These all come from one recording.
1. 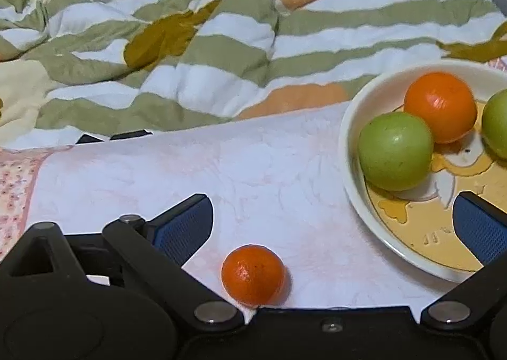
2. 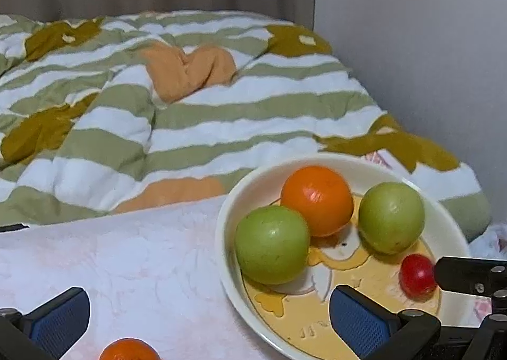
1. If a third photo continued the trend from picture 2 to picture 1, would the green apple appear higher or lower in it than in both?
higher
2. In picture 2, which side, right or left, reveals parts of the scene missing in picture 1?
right
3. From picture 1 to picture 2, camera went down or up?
up
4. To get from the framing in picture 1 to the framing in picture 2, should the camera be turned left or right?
right
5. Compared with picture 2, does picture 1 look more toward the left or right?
left
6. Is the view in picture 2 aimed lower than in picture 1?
no
